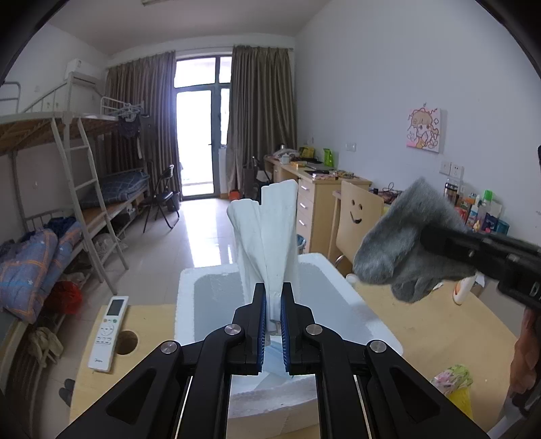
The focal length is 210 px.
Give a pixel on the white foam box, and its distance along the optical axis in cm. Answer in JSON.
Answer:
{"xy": [342, 304], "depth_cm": 19.3}

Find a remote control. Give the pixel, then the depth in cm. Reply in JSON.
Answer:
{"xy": [108, 332], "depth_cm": 26.1}

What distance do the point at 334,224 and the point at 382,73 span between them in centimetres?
135.8

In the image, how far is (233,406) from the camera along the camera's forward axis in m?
0.09

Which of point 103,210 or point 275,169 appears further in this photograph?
point 275,169

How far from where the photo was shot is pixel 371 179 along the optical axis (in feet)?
5.31

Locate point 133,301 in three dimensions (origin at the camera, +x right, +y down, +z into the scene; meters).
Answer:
(-1.040, 0.499, 1.257)

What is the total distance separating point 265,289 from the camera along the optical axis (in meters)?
0.11

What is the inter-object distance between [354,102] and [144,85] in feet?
10.25

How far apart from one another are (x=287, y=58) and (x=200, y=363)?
3987 mm

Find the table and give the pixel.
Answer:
(439, 334)

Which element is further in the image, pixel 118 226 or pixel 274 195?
pixel 118 226

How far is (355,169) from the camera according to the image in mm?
1830

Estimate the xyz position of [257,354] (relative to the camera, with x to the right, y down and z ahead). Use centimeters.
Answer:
(-0.6, 4.6, 7.1)

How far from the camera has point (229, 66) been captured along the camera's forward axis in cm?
260.4

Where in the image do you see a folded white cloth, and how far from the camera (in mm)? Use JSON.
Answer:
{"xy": [266, 232], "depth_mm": 137}

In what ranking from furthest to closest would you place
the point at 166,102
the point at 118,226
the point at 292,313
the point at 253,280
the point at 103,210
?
1. the point at 166,102
2. the point at 118,226
3. the point at 103,210
4. the point at 253,280
5. the point at 292,313

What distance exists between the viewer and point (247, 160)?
125.87 inches

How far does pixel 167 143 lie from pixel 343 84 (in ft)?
8.85

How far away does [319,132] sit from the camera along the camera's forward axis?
243.0cm

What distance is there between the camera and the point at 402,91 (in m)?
1.02
